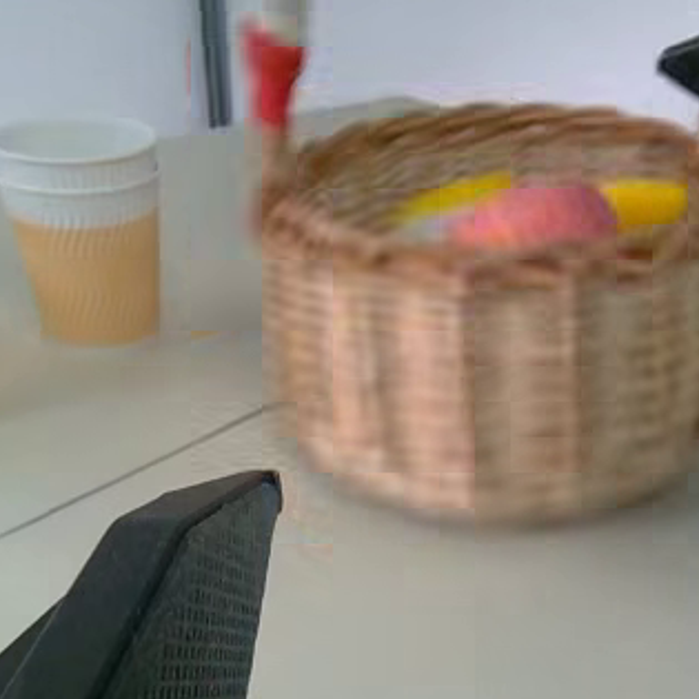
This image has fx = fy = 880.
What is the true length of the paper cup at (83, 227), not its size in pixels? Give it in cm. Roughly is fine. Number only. 11
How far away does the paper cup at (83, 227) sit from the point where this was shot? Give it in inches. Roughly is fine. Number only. 15
